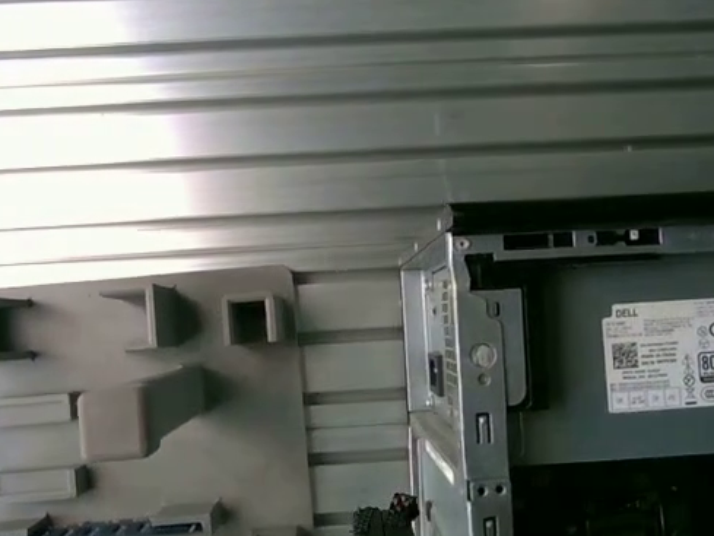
### Tell me how far into the scene the thin blue-green strip at (86,530) sits, measured from the camera. Report lengths in cm. Digits only.
34.5

### The fixture at (247,431) vs pixel (124,443): is the first one farther from the camera? Answer yes or no.
Yes

### Measure the thin blue-green strip at (86,530) to the fixture at (247,431), straight line. Report lengths in cm. Digits only.
11.6

